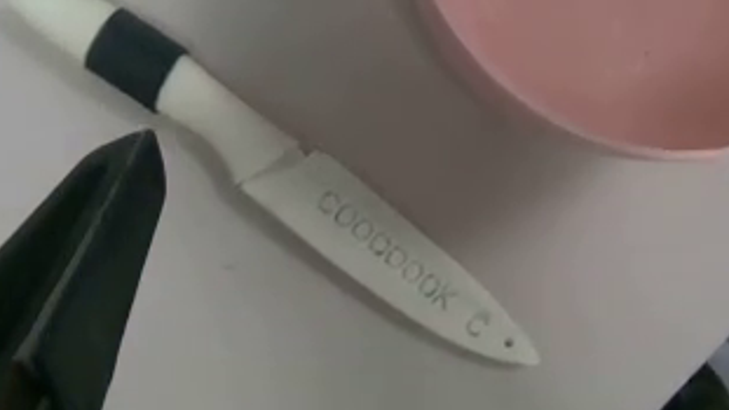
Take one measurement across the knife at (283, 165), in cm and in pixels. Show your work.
Actual size ~ 2.2 cm
Endpoints: (256, 200), (298, 146)
Size in pixels = sqrt((298 - 256)**2 + (200 - 146)**2) = 68 px
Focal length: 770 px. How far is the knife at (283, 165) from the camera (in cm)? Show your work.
Depth = focal length * actual size / size in pixels = 770 * 2.2 / 68 = 24.9 cm
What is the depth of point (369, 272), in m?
0.248
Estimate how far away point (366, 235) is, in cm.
24.9
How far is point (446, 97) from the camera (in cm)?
27.1
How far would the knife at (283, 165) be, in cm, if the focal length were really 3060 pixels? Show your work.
Depth = focal length * actual size / size in pixels = 3060 * 2.2 / 68 = 99.0 cm
